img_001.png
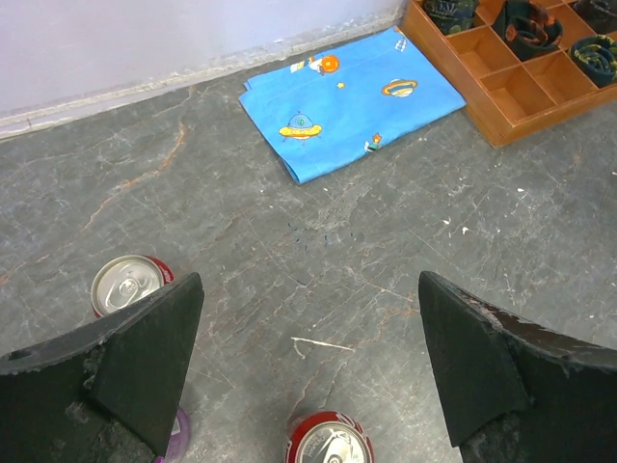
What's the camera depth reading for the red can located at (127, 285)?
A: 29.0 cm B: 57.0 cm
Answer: A: 29.0 cm
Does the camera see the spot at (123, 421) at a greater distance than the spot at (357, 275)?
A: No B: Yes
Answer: A: No
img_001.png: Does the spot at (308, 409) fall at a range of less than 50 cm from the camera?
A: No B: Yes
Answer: B: Yes
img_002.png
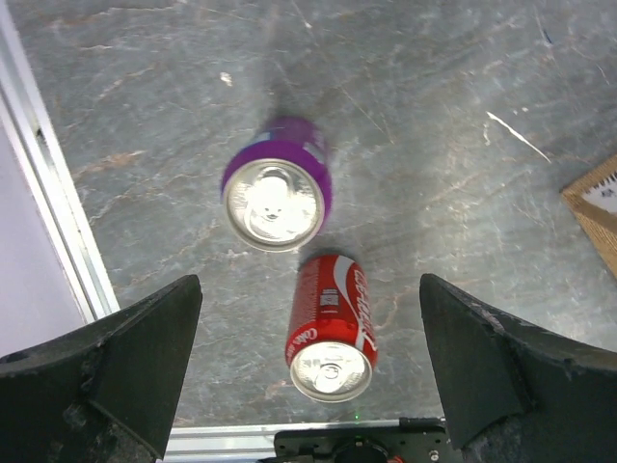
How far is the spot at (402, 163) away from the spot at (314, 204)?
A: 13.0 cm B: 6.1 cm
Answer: A: 13.0 cm
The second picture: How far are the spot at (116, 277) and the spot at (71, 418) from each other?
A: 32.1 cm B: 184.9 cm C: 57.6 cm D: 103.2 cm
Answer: A: 32.1 cm
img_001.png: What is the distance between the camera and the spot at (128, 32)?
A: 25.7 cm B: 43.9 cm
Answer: B: 43.9 cm
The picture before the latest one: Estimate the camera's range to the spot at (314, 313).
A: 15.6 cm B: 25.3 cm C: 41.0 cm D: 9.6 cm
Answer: C: 41.0 cm
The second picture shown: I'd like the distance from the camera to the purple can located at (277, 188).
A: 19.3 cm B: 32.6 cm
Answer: A: 19.3 cm
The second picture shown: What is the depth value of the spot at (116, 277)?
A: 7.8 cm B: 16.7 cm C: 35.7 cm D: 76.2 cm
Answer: C: 35.7 cm
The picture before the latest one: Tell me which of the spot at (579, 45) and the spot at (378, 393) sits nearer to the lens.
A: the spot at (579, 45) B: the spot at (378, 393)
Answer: B: the spot at (378, 393)
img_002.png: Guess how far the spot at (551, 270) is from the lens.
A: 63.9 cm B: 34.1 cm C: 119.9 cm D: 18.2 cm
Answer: B: 34.1 cm
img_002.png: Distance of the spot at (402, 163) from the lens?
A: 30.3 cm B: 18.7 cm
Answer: A: 30.3 cm
